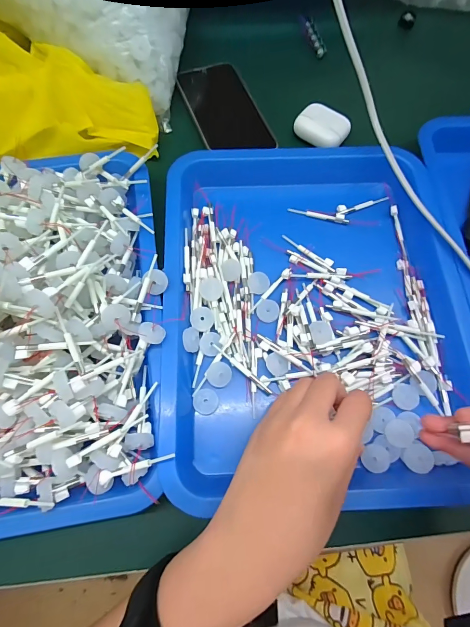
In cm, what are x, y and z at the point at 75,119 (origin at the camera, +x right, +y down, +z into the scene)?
(-16.9, -20.6, 36.2)

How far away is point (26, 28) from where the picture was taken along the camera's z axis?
0.362 m

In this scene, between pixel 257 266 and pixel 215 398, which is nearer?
pixel 215 398

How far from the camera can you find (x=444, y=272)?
0.303 metres

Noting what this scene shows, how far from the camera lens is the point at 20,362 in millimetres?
261

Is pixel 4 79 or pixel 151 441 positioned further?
pixel 4 79

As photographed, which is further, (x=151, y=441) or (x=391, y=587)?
(x=391, y=587)

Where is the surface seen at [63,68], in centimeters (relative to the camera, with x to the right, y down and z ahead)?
(-17.3, -24.8, 34.3)

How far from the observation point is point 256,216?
35.2cm

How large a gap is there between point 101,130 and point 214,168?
136 millimetres

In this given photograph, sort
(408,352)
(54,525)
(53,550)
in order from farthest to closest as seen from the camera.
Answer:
(53,550) > (408,352) > (54,525)

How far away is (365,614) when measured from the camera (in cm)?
36.6

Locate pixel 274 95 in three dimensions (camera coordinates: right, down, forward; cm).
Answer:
(4.9, -27.1, 42.2)

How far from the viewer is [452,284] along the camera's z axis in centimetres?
29.9

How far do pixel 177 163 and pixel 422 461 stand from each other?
34.5 centimetres

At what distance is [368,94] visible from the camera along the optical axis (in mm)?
318

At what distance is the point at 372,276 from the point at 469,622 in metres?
0.270

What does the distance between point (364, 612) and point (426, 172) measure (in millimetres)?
467

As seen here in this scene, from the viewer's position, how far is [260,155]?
368 millimetres

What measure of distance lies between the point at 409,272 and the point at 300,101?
253 mm

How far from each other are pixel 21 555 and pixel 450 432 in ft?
1.267

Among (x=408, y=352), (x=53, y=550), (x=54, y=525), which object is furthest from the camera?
(x=53, y=550)

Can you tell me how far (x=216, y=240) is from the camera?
339 millimetres
